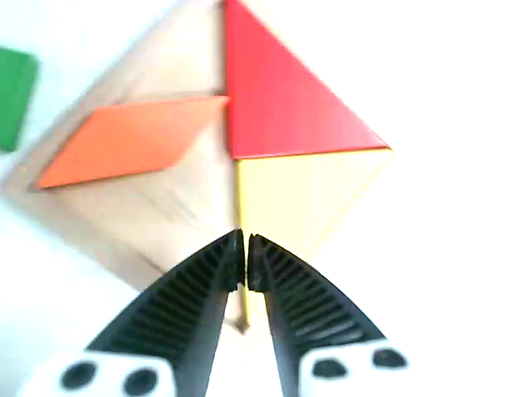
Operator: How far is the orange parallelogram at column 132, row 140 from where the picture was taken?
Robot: 0.144 metres
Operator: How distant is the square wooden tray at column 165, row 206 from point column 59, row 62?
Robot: 0.069 metres
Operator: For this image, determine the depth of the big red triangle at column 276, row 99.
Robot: 0.155 metres
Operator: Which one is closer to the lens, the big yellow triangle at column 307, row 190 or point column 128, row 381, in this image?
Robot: point column 128, row 381
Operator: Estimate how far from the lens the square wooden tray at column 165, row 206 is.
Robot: 0.152 metres
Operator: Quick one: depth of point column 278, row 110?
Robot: 0.155 metres
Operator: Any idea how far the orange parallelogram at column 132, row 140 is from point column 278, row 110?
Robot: 0.059 metres
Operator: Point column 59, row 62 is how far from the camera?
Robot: 0.145 metres
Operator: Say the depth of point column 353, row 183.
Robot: 0.161 metres
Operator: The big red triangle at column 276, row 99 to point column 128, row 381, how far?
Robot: 0.118 metres
